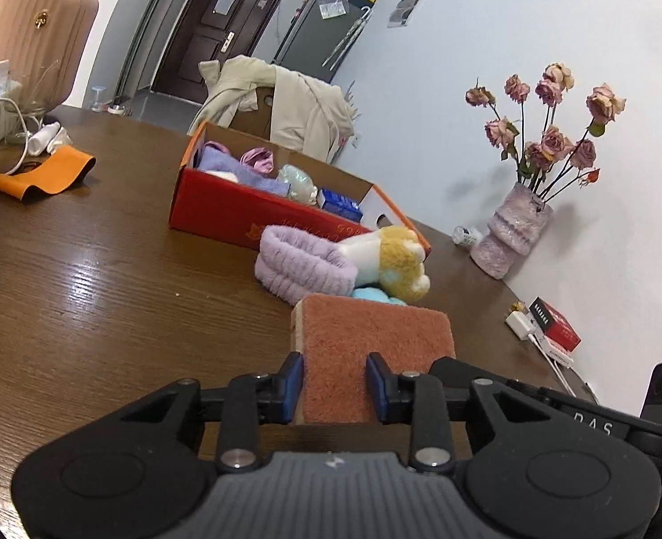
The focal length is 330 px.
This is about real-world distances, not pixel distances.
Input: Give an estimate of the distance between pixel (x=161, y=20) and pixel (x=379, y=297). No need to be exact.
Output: Approximately 166 inches
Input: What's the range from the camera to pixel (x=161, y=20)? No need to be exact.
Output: Approximately 104 inches
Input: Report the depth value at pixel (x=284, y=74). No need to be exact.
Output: Approximately 40 inches
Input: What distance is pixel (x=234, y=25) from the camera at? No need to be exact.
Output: Approximately 134 inches
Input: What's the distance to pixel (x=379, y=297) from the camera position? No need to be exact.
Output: Approximately 13 inches
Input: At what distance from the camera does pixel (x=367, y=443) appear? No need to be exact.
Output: Approximately 9 inches
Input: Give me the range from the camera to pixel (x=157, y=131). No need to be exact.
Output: Approximately 21 inches
